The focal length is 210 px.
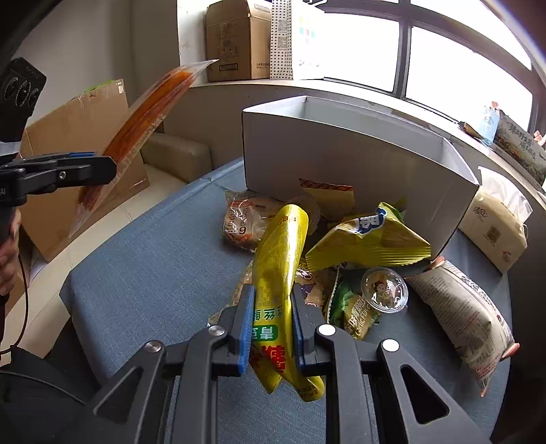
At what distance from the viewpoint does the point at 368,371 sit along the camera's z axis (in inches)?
2.46

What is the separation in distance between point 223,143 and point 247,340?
75.1 cm

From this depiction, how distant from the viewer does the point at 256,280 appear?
118 millimetres

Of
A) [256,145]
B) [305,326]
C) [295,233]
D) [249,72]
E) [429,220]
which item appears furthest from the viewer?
[249,72]

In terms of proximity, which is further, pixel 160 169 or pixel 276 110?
pixel 160 169

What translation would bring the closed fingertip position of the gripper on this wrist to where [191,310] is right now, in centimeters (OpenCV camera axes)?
(-7.3, 3.3, 4.8)

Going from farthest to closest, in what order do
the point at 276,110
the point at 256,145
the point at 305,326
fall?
the point at 276,110, the point at 256,145, the point at 305,326

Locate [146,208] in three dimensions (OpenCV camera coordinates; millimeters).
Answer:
(-447, -102, 674)

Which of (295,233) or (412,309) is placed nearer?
(295,233)

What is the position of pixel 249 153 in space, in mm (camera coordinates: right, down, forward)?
(-25, -110, 265)

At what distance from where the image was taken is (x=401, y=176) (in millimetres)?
176

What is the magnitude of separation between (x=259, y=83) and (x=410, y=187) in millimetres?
507

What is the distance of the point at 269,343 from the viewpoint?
3.58 inches

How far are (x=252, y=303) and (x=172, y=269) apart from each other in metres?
0.145

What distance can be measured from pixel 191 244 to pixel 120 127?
6.22 inches

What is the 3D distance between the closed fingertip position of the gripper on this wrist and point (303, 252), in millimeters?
98

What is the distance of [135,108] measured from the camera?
10.0cm

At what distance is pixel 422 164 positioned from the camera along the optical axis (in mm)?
154

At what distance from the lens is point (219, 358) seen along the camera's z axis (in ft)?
0.219

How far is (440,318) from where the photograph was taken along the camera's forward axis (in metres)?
0.141

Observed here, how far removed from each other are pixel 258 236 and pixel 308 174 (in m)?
0.094

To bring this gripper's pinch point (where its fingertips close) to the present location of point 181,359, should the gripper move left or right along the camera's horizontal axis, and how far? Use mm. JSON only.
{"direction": "left", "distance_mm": 34}

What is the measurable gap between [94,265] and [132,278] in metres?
0.080

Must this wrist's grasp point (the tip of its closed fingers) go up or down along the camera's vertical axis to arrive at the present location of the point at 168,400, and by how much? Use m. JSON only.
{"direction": "down", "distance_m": 0.022}

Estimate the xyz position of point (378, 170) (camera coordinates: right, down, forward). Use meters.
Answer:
(0.112, -0.068, 0.187)

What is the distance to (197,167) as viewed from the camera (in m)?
0.763

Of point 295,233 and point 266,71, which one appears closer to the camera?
point 295,233
